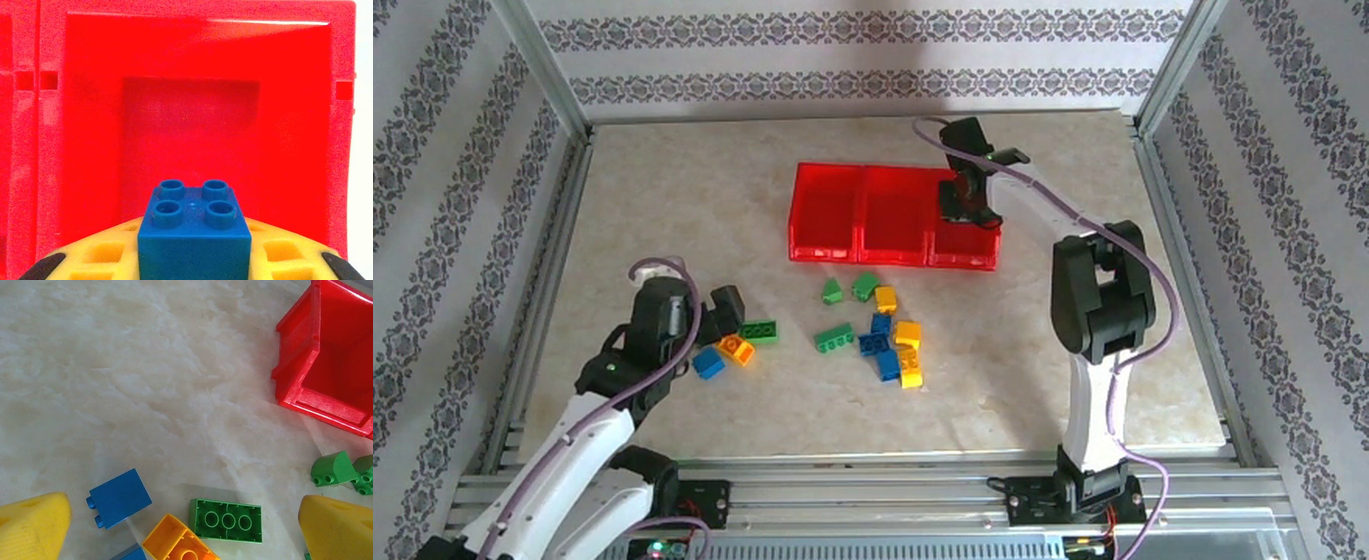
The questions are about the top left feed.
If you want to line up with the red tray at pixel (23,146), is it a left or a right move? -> Left.
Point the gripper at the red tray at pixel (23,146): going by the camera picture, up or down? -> Up.
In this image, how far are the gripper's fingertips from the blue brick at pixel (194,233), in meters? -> Approximately 0.033 metres.
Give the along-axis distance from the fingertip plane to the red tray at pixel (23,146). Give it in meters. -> Approximately 0.009 metres.
